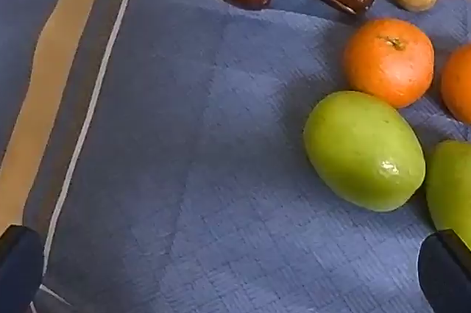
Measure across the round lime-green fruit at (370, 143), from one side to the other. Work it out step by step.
Real span ≈ 3.8 cm
Edge pixels: (327, 184), (401, 116)
Apparent span = √((401 - 327)² + (184 - 116)²) = 100 px
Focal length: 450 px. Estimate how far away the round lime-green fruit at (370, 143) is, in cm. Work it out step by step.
Distance from the camera = focal length × real span / apparent span = 450 × 3.8 / 100 = 17.1 cm
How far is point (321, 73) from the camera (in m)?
0.20
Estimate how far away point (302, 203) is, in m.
0.18
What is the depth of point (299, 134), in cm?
19.5
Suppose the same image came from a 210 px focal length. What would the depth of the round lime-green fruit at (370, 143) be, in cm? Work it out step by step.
Distance from the camera = focal length × real span / apparent span = 210 × 3.8 / 100 = 8.0 cm
